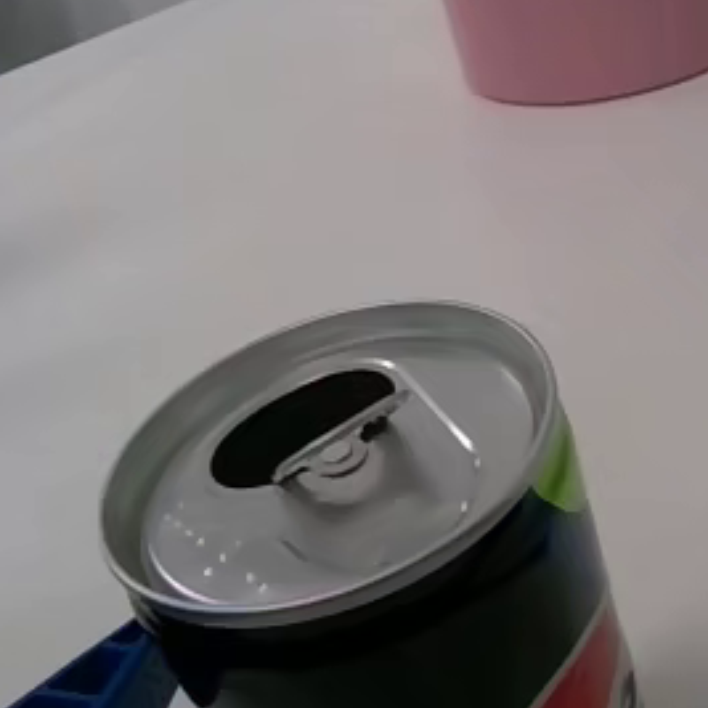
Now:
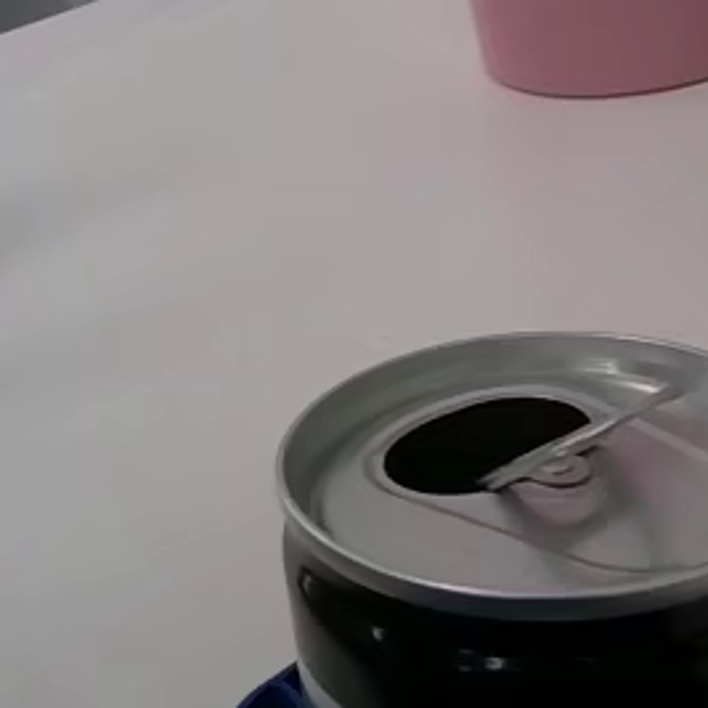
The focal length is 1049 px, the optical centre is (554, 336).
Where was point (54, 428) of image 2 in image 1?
[58, 439]
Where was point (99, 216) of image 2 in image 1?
[100, 240]
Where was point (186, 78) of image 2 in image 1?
[184, 105]
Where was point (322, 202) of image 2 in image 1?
[310, 217]
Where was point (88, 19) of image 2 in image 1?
[91, 54]
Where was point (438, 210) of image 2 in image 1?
[420, 219]
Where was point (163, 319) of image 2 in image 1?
[160, 334]
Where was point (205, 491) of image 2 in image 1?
hidden
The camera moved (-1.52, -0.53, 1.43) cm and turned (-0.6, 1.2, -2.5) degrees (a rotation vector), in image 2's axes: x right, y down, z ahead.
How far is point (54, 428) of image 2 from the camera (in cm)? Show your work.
Match in image 1: (58, 439)
Lens distortion: small
Corrected for the turn = (58, 439) rotated by (0.6, -1.2, 2.5) degrees = (27, 407)
Disparity in x = 27 - 54 = -27 px
Pixels from centre = 27 - 554 = -527 px
Depth = (focal length · move right - pixels from centre · move ahead) / disparity = (1049 · (-1.52) - (-527) · 1.43) / (-27) = (-1594.48 - (-753.61)) / (-27) = -840.87 / (-27) = 31.1 cm
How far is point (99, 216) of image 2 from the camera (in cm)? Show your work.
Match in image 1: (100, 240)
Lens distortion: small
Corrected for the turn = (100, 240) rotated by (0.6, -1.2, 2.5) degrees = (78, 208)
Disparity in x = 78 - 99 = -21 px
Pixels from centre = 78 - 554 = -476 px
Depth = (focal length · move right - pixels from centre · move ahead) / disparity = (1049 · (-1.52) - (-476) · 1.43) / (-21) = (-1594.48 - (-680.68)) / (-21) = -913.8 / (-21) = 43.5 cm
